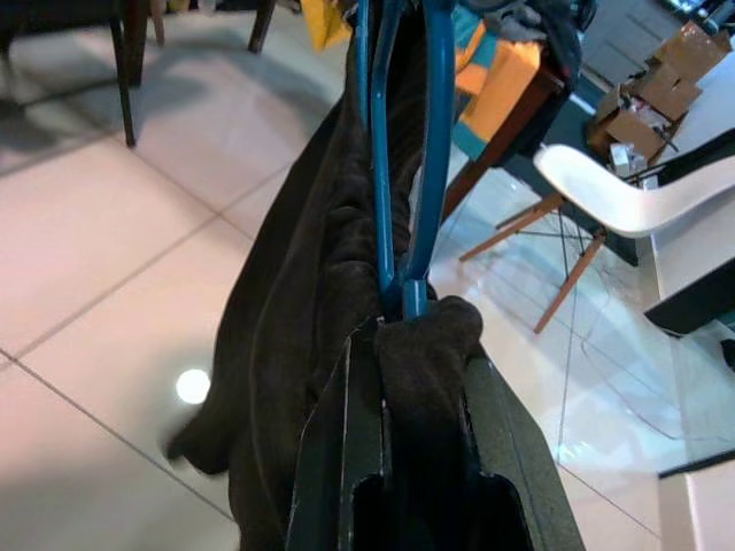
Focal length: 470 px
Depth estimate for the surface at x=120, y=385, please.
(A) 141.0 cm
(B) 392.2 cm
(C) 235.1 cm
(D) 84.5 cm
D
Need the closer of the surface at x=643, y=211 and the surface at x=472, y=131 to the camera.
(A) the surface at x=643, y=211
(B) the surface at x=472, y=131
B
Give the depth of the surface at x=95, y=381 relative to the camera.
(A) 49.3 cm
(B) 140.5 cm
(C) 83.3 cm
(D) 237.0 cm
C
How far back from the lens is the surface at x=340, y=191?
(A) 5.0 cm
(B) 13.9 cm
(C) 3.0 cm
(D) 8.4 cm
B
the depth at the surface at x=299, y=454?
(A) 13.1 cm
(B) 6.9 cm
B
